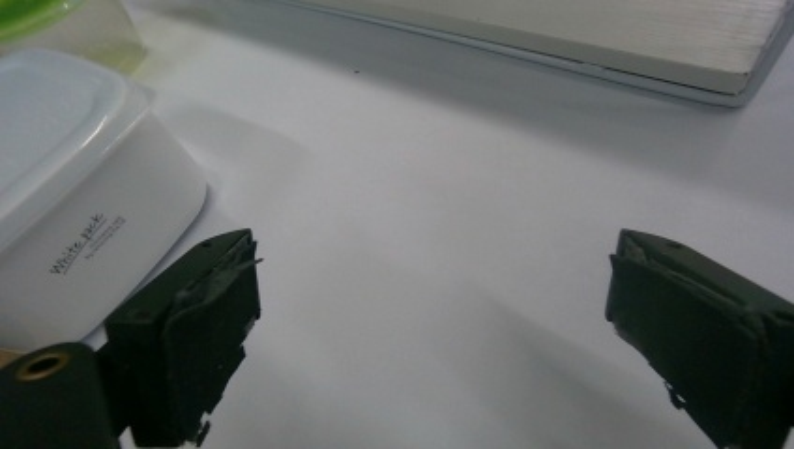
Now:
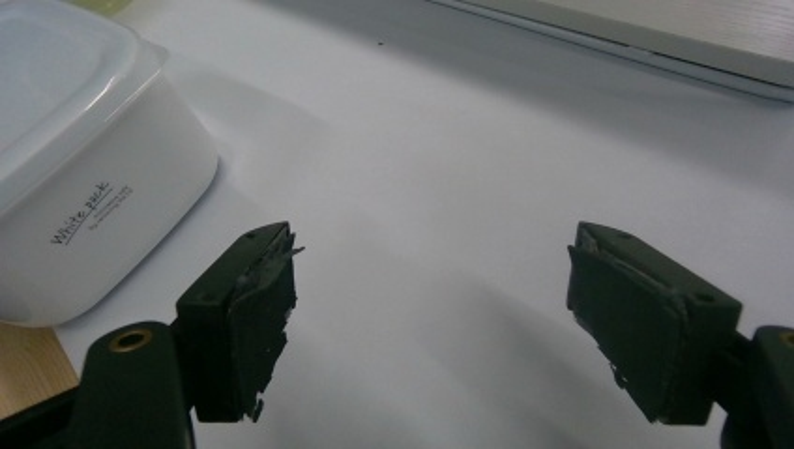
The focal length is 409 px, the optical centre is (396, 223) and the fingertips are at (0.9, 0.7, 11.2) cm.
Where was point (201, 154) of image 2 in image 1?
[189, 183]
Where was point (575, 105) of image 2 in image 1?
[540, 120]
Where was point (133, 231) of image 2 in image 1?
[128, 258]
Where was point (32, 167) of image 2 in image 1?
[32, 203]
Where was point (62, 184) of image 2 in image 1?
[59, 217]
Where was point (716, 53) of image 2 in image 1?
[660, 66]
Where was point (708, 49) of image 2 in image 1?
[653, 63]
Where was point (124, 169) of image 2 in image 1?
[117, 201]
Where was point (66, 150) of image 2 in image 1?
[63, 186]
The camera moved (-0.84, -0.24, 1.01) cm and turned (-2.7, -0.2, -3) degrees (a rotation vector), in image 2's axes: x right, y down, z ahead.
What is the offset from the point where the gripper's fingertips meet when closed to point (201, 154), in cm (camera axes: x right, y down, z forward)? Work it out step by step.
Match in image 1: (189, 183)
Lens distortion: small
With the camera's turn undone = (189, 183) rotated by (2.7, 0.2, 3) degrees = (192, 153)
Parallax in x = 192 - 201 = -9 px, too small to triangulate
Depth by eye ~ 17.5 cm
Right of the camera = (x - centre x) * depth / focal length = (201 - 396) * 17.5 / 409 = -8.3 cm
Down from the camera = (y - centre y) * depth / focal length = (154 - 223) * 17.5 / 409 = -3.0 cm
From the fingertips = (right, down, depth) - fingertips = (-8.3, -3.0, 17.5) - (0.9, 0.7, 11.2) = (-9.2, -3.7, 6.3) cm
Between the fingers? no
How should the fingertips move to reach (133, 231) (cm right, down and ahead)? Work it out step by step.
Match in image 1: (128, 258)
Lens distortion: small
With the camera's turn undone = (128, 258) rotated by (2.7, 0.2, 3) degrees = (130, 225)
Parallax in y = 225 - 231 = -6 px, too small to triangulate
Depth by eye ~ 15.8 cm
Right of the camera = (x - centre x) * depth / focal length = (133 - 396) * 15.8 / 409 = -10.2 cm
Down from the camera = (y - centre y) * depth / focal length = (231 - 223) * 15.8 / 409 = 0.3 cm
From the fingertips = (right, down, depth) - fingertips = (-10.2, 0.3, 15.8) - (0.9, 0.7, 11.2) = (-11.1, -0.4, 4.6) cm
Between the fingers? no
